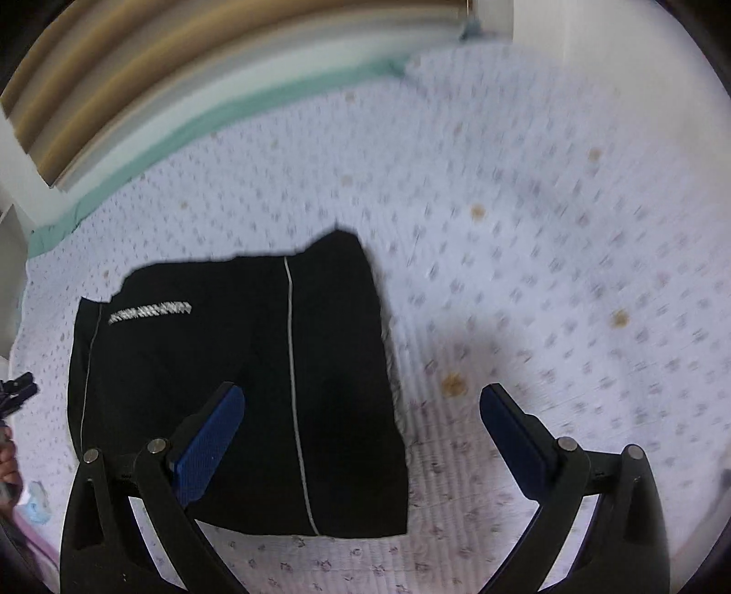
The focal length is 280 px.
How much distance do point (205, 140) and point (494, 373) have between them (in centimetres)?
75.6

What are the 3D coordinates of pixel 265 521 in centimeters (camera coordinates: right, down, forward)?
(-8.1, 18.0, 17.1)

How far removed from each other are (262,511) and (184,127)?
863 millimetres

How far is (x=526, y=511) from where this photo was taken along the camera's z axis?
17.3 centimetres

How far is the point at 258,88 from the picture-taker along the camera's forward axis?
1.742 feet

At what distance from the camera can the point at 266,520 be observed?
0.561 ft

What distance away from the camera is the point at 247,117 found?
0.525 metres

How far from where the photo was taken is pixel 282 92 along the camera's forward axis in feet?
1.738

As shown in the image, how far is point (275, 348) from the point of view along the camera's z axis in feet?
0.815

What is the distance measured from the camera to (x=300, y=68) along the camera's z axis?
0.508 meters

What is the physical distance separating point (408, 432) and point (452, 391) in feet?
0.183

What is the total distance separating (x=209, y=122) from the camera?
533 millimetres

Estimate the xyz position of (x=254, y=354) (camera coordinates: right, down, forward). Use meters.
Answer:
(-0.100, 0.045, 0.244)

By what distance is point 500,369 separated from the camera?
0.243m

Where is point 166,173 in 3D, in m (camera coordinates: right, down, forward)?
(-0.484, -0.327, 0.508)
